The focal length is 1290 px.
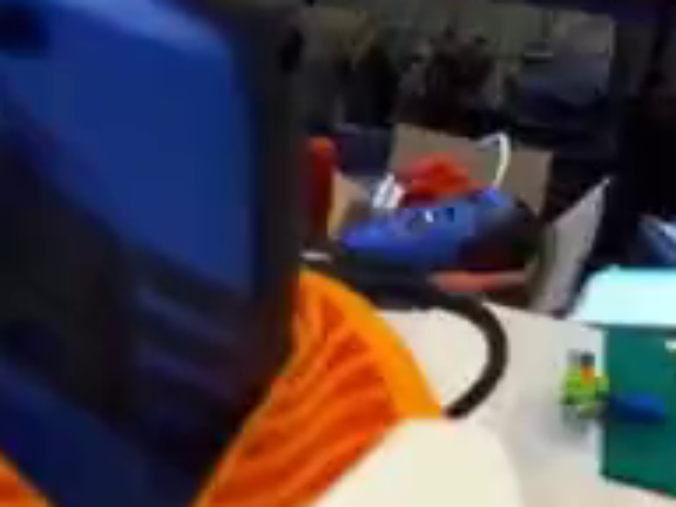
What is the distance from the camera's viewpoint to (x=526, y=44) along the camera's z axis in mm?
3410

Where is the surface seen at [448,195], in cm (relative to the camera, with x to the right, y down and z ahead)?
(9.1, -5.1, 114.1)

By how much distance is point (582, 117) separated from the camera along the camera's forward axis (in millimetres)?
3001

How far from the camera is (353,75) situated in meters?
2.92

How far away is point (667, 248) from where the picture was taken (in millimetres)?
1124

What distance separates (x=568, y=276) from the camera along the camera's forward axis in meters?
1.08

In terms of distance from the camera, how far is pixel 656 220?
45.72 inches

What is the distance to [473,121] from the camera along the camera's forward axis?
115.81 inches

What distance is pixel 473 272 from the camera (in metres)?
1.08

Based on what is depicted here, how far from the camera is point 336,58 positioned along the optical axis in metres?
2.84
